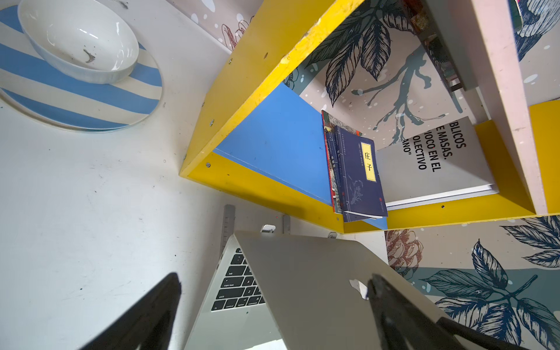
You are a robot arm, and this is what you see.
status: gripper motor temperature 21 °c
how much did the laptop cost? can't tell from the photo
How far is it from the black keyboard at <239, 288> over to the striped plate at <90, 99>? 35.5 cm.
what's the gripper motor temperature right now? the gripper motor is at 21 °c.
Is the black keyboard at <239, 288> farther from the camera than point <178, 191>, or is it the other way around? Point <178, 191>.
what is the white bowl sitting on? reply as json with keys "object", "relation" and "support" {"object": "white bowl", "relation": "on", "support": "blue and white striped plate"}
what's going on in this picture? a partly open silver laptop sits on a white surface near a yellow shelf holding books, with a bowl and plate off to one side and leafy patterned wallpaper behind.
